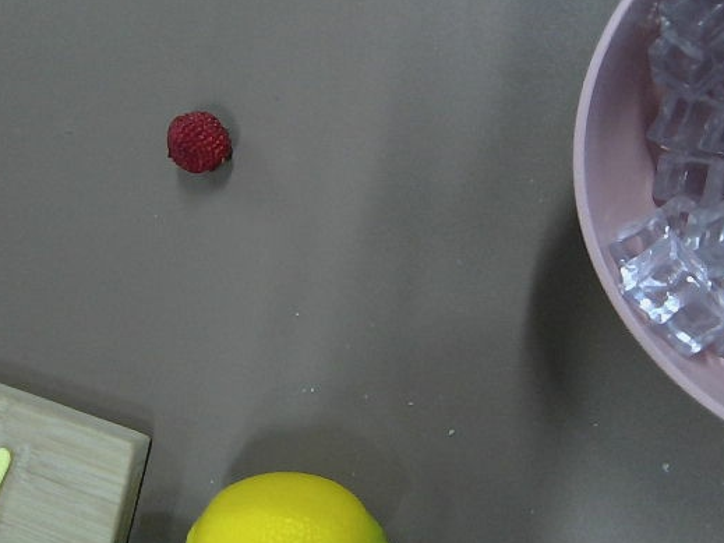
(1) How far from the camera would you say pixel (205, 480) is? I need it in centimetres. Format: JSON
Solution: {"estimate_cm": 34.7}
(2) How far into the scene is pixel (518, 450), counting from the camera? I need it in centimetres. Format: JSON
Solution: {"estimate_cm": 30.9}
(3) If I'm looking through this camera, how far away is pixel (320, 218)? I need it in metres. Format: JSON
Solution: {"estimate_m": 0.335}
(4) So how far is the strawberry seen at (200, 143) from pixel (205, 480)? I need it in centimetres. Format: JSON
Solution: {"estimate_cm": 17.6}
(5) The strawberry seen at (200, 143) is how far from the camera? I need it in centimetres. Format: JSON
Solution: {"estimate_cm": 32.5}
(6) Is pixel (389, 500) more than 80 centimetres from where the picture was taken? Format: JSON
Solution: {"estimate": false}
